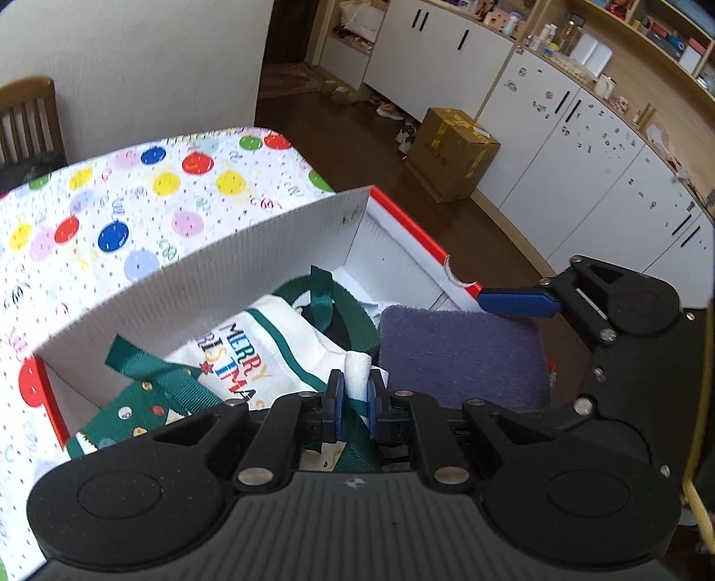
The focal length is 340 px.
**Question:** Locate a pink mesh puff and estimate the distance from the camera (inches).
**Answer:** no pink mesh puff in view

